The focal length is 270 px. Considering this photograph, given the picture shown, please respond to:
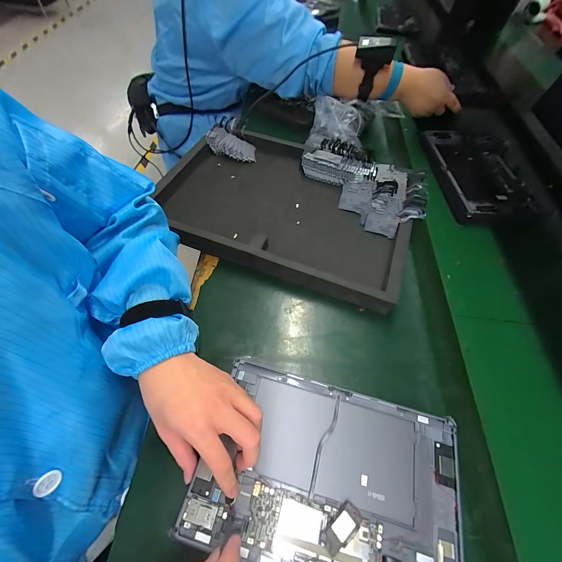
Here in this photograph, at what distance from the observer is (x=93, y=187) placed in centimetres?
27.0

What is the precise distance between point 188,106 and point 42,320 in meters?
0.759

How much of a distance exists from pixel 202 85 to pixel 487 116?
0.707 m

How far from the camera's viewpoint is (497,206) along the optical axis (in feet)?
1.656

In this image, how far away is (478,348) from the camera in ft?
1.271

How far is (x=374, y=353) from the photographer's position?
35.9cm

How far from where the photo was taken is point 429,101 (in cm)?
58.1

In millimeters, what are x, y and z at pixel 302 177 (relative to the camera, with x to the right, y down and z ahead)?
(43, -204, 526)

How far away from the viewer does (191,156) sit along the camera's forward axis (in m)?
0.536

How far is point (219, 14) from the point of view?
22.23 inches

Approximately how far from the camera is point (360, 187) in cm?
46.9

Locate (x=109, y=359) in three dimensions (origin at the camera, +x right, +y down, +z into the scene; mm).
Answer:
(-164, 75, 256)

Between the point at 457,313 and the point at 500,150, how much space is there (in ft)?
1.469

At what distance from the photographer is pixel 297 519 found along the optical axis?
249 millimetres

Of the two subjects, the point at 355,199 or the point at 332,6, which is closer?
the point at 355,199

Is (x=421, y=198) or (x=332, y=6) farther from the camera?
(x=332, y=6)

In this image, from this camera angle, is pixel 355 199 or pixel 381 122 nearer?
pixel 355 199

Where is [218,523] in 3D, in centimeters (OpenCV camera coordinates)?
(-5.8, 22.3, 24.6)

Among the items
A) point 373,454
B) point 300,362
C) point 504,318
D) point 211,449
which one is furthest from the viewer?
point 504,318

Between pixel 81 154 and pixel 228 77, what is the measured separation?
574 mm

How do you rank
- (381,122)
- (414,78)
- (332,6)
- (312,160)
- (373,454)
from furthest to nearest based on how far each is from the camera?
(332,6)
(381,122)
(414,78)
(312,160)
(373,454)

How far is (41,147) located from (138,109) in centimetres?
77.0

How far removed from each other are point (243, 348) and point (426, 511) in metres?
0.252
